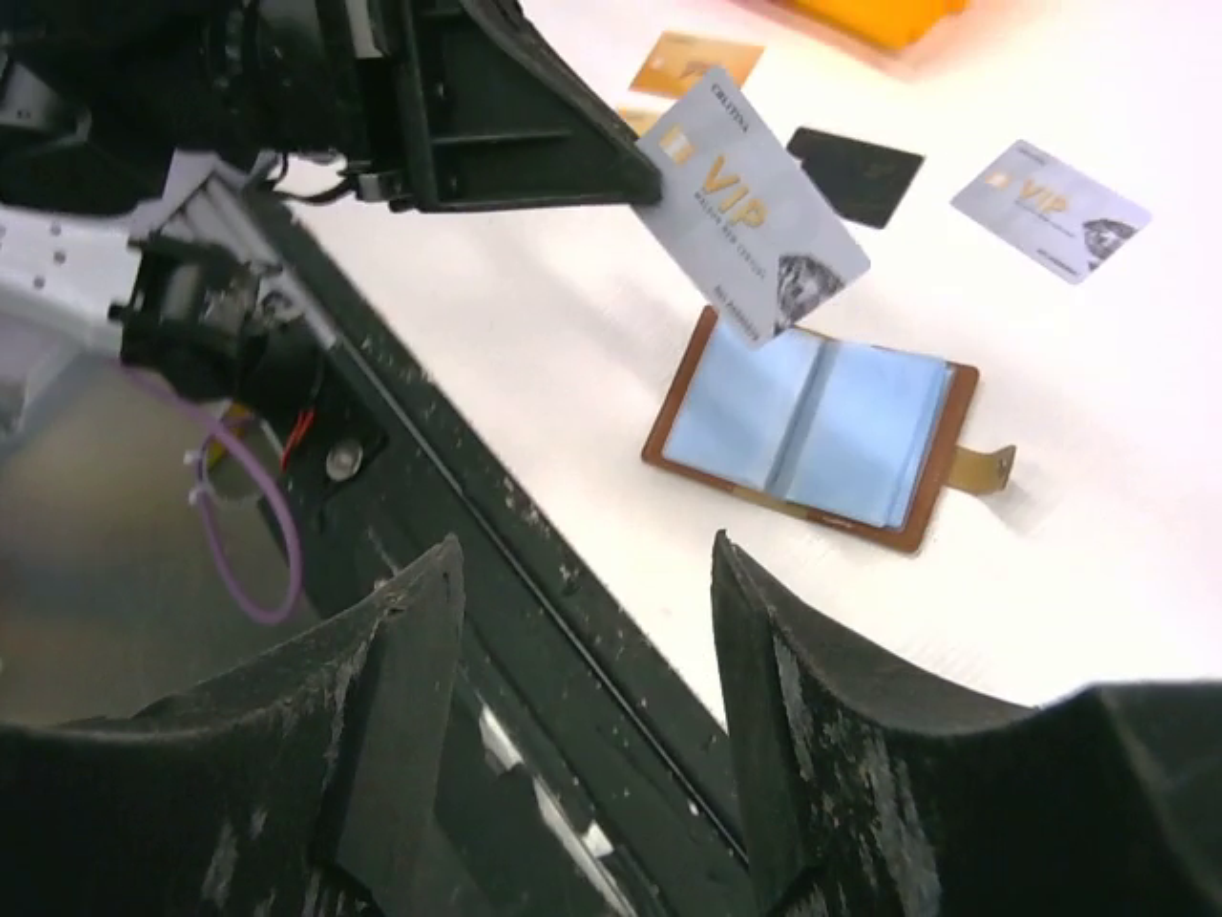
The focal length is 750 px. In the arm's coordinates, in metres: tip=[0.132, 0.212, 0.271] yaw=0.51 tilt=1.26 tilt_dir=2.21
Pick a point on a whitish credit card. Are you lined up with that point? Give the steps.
Whitish credit card: at (751, 182)
Where the gripper would land if lowered vertically: (796, 672)
Error right in the picture ~ 0.028 m (measured parallel to the ground, though from here the point appears left of the landing spot)
Error up in the picture ~ 0.144 m
Picture right, in the arm's axes = (cos(yaw), sin(yaw)) = (cos(0.51), sin(0.51)) = (0.873, 0.488)
Picture up, in the arm's axes = (-sin(yaw), cos(yaw)) = (-0.488, 0.873)
Move = error right * picture right + error up * picture up = 0.028 * (0.873, 0.488) + 0.144 * (-0.488, 0.873) = (-0.046, 0.139) m
New position = tip + move = (0.132, 0.212) + (-0.046, 0.139) = (0.086, 0.351) m
Distance to move = sqrt((-0.046)**2 + 0.139**2) = 0.146 m
Lined up (within 0.02 m)? 0.146 >= 0.02, so no
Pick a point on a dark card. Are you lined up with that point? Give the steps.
Dark card: at (856, 176)
Where the gripper would land if lowered vertically: (796, 672)
Error right in the picture ~ 0.063 m
Error up in the picture ~ 0.288 m
Picture right, in the arm's axes = (cos(yaw), sin(yaw)) = (cos(0.51), sin(0.51)) = (0.873, 0.488)
Picture up, in the arm's axes = (-sin(yaw), cos(yaw)) = (-0.488, 0.873)
Move = error right * picture right + error up * picture up = 0.063 * (0.873, 0.488) + 0.288 * (-0.488, 0.873) = (-0.086, 0.282) m
New position = tip + move = (0.132, 0.212) + (-0.086, 0.282) = (0.046, 0.494) m
Distance to move = sqrt((-0.086)**2 + 0.282**2) = 0.295 m
Lined up (within 0.02 m)? 0.295 >= 0.02, so no
